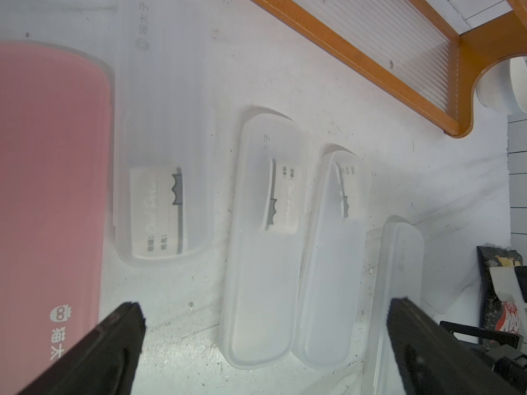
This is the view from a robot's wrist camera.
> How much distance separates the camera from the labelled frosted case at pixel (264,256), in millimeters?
Maybe 260 mm.
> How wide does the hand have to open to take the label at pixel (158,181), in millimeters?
Around 39 mm, I'd say.
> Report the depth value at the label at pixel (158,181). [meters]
Estimated at 0.214 m.
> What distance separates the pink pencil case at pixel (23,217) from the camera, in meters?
The depth is 0.164 m.
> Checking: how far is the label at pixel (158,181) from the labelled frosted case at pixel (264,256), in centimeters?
Roughly 12.3 cm in a straight line.
